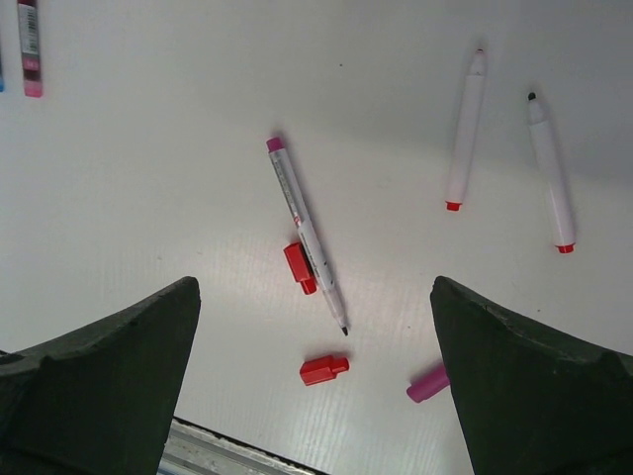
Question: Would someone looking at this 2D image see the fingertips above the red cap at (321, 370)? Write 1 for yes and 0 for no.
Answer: 1.

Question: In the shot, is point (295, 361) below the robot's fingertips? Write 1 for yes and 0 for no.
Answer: 1.

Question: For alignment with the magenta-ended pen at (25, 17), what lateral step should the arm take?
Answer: I need to move sideways to line up with the magenta-ended pen at (25, 17), and the move is 197 mm to the left.

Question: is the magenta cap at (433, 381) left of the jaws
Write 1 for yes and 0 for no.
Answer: 0

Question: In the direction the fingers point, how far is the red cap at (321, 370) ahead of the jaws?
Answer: Along the tool axis, the red cap at (321, 370) sits beyond the tool tip by 14 mm.

